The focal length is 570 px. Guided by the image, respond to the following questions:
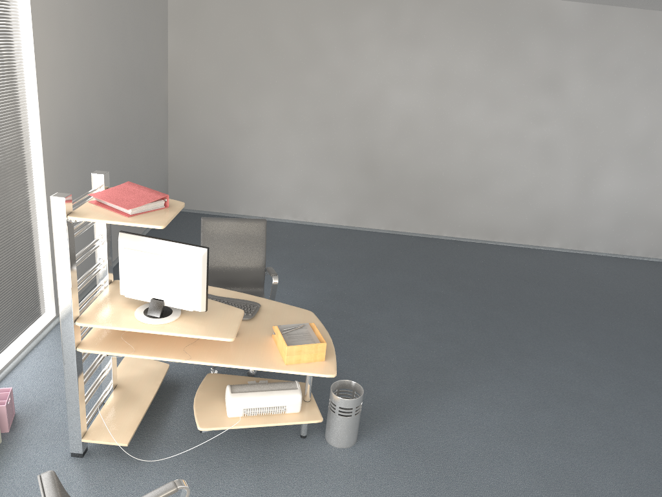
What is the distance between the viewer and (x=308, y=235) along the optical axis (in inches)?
283

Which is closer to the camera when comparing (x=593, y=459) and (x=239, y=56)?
(x=593, y=459)

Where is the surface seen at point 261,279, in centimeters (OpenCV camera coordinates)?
(-53, 23, 438)

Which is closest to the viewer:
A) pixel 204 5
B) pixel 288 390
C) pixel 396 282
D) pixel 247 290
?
pixel 288 390

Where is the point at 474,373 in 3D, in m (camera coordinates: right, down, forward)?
(1.14, 0.99, 4.58)

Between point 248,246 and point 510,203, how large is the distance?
14.1ft

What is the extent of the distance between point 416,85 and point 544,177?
2020mm

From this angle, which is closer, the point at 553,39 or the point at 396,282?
the point at 396,282

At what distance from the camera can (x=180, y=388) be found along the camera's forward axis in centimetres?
401

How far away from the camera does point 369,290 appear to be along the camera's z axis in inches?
229

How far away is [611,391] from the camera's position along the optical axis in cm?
454

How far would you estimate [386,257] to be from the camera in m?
6.73

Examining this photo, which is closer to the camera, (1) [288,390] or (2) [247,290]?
(1) [288,390]

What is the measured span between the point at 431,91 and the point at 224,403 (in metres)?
4.85

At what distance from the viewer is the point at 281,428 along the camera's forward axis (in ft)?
12.2

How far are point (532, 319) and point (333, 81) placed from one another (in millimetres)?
3586

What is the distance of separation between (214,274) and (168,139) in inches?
140

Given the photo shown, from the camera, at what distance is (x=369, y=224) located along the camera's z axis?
7.56m

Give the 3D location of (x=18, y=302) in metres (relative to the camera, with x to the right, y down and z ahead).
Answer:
(-2.28, 0.39, 4.19)

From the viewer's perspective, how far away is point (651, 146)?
23.3ft

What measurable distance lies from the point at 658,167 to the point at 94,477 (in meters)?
7.10

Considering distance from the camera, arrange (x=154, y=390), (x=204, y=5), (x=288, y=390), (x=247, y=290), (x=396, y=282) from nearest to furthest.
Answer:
(x=288, y=390), (x=154, y=390), (x=247, y=290), (x=396, y=282), (x=204, y=5)

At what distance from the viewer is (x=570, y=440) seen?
12.8 feet
